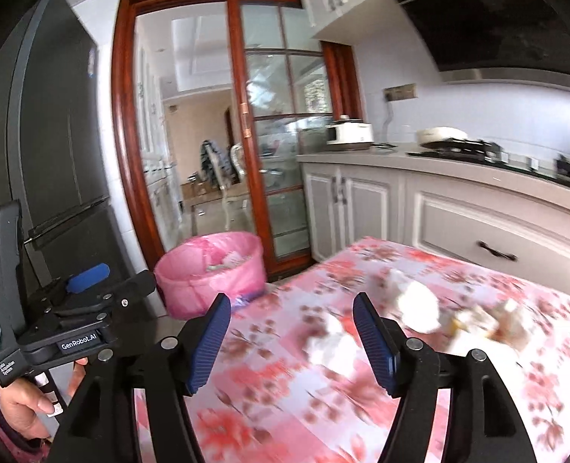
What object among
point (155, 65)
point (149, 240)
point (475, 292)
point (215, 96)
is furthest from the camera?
point (215, 96)

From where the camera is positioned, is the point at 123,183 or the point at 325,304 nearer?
the point at 325,304

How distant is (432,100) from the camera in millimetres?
903

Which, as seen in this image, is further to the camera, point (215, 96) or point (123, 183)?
point (215, 96)

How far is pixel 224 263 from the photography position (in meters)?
0.541

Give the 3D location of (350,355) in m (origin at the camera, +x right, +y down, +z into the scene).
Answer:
(0.083, 0.159, 0.260)

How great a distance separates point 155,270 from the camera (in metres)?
0.414

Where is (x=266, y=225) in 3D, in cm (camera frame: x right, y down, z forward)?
(-11.7, -4.0, 150.2)

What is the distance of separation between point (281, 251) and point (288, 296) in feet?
4.145

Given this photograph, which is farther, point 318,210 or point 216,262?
point 318,210

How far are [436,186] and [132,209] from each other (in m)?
1.366

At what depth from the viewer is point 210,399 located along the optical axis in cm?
22.1

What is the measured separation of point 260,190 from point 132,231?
2.639ft

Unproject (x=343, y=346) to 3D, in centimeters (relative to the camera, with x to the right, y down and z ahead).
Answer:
(6.5, 12.8, 23.3)

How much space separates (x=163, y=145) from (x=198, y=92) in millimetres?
2212

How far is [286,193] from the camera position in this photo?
1554mm

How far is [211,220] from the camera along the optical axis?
327.7 centimetres

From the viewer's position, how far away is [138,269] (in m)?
1.159

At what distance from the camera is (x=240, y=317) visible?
1.214 feet

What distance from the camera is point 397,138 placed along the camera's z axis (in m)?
1.237

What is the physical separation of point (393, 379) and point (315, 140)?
162.8 cm

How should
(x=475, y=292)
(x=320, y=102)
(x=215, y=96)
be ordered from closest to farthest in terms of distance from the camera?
(x=475, y=292) → (x=320, y=102) → (x=215, y=96)

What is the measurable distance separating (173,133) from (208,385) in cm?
573.1
